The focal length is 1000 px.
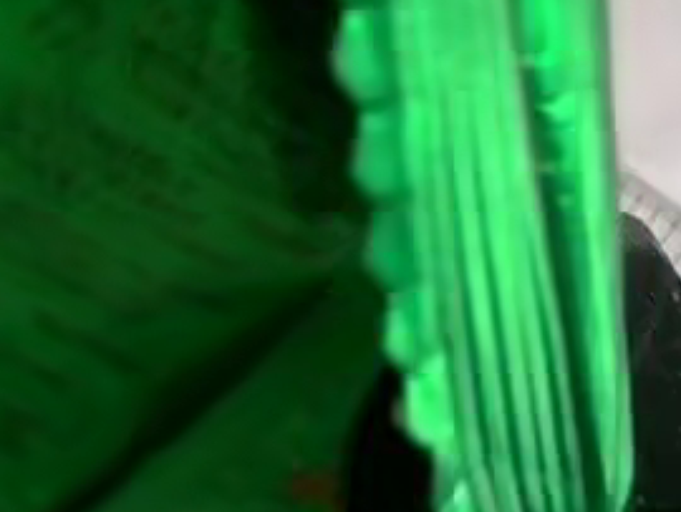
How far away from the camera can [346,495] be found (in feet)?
0.24

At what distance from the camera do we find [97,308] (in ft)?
0.33

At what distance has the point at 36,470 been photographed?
0.11 meters

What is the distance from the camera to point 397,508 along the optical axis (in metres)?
0.07
